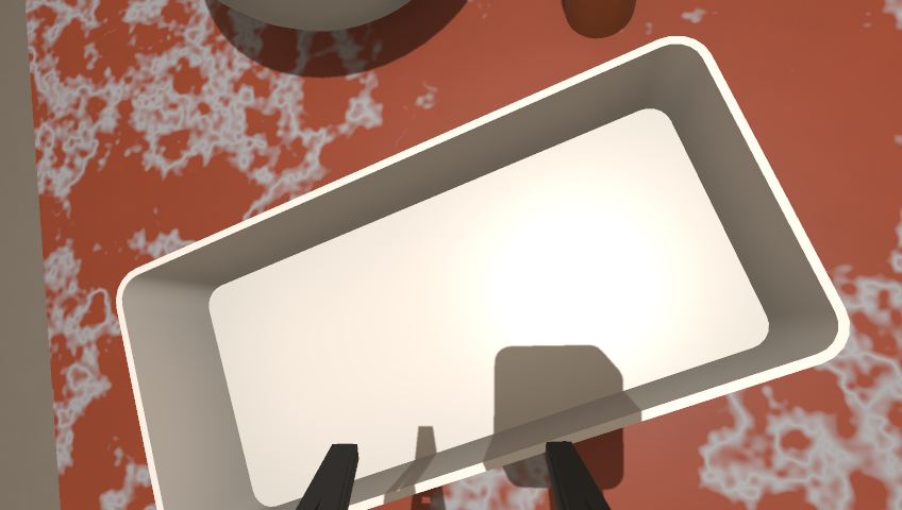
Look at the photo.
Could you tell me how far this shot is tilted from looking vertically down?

about 15°

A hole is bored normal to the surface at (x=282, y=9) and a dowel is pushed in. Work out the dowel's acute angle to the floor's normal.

about 82°

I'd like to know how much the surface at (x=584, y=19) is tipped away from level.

about 90°

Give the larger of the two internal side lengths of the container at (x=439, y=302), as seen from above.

about 21.7 centimetres

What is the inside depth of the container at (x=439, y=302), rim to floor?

about 4.7 centimetres

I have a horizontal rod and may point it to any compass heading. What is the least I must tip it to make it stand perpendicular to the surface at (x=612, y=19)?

about 0°

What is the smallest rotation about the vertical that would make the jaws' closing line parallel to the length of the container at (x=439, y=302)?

about 19°

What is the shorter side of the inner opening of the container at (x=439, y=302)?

about 10.0 centimetres

